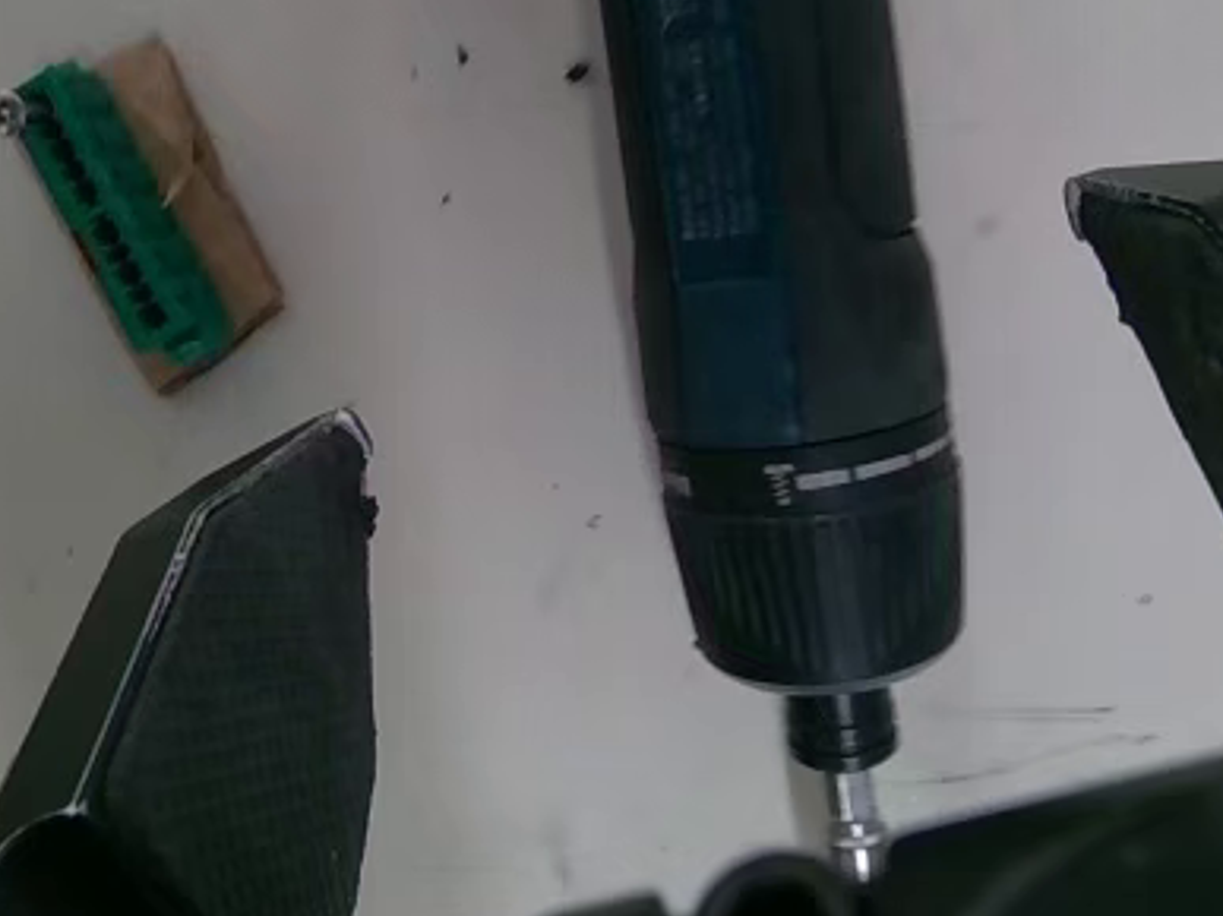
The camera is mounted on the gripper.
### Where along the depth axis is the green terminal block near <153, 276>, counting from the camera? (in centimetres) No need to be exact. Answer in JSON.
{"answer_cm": 17}

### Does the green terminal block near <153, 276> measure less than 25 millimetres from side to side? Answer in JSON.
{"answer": true}

